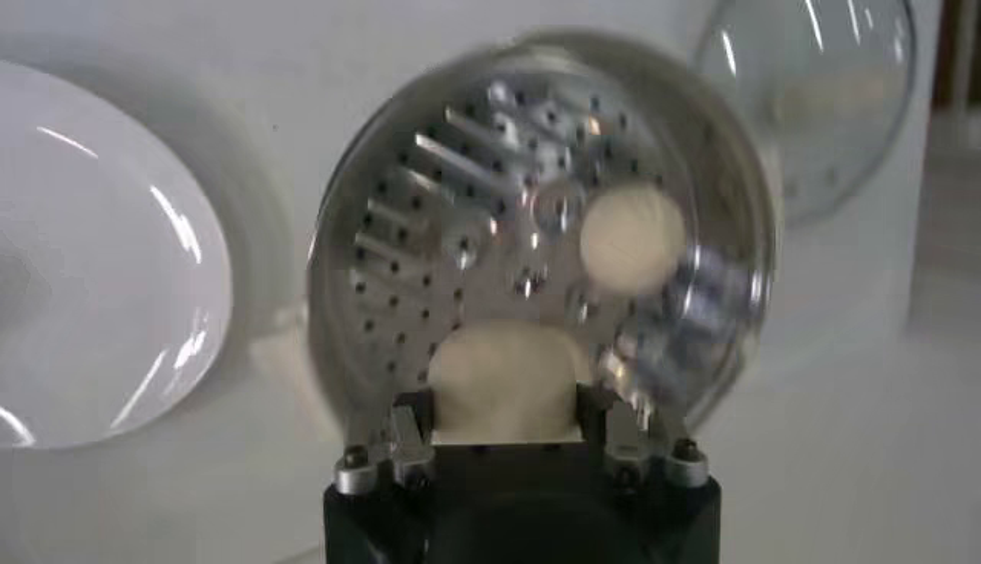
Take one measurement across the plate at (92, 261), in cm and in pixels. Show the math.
Actual span: about 27.3 cm
Edges: (116, 108), (116, 434)
Span in pixels = 434 - 108 = 326 px
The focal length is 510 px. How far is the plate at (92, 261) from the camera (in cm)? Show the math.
Distance from the camera = focal length * actual span / span in pixels = 510 * 27.3 / 326 = 42.7 cm
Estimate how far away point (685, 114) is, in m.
0.31
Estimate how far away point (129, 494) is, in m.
0.48
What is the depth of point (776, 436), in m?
0.64
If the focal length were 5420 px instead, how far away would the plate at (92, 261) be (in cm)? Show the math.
Distance from the camera = focal length * actual span / span in pixels = 5420 * 27.3 / 326 = 453.9 cm
